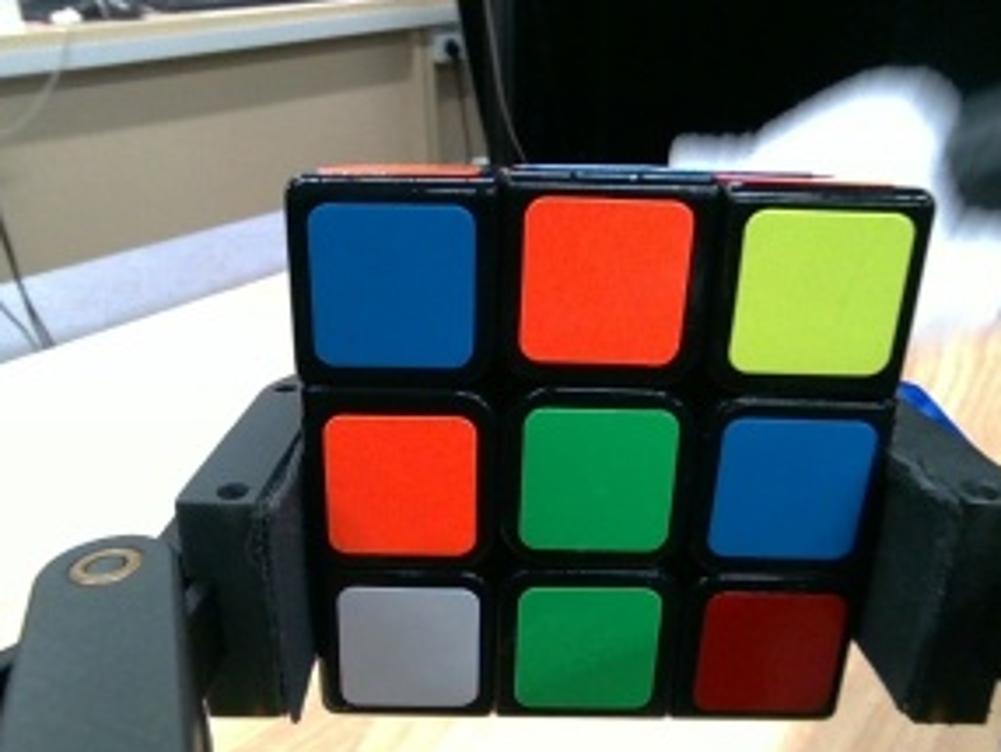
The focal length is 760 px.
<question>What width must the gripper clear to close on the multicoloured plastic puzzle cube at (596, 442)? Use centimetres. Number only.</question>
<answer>6.2</answer>
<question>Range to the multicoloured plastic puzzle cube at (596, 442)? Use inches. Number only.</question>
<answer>3.2</answer>
